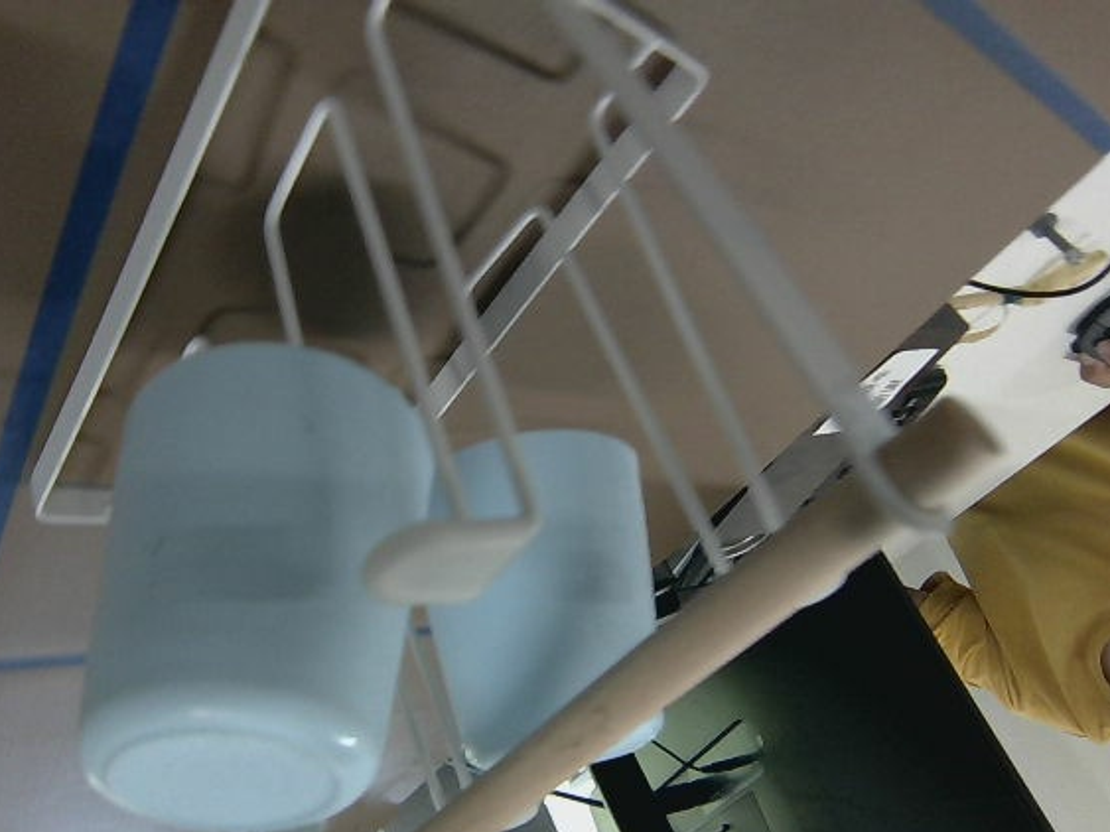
**Question:** How broad is the cup at column 245, row 651?
A: 2.7 cm B: 8.5 cm C: 4.0 cm D: 5.8 cm
**Answer:** D

**Question:** So how far away from us is the cup at column 245, row 651 in this picture?
A: 15.8 cm B: 39.3 cm C: 24.9 cm D: 61.8 cm
**Answer:** A

**Question:** how long the cup at column 245, row 651 in real life
A: 5.1 cm B: 10.0 cm
**Answer:** B

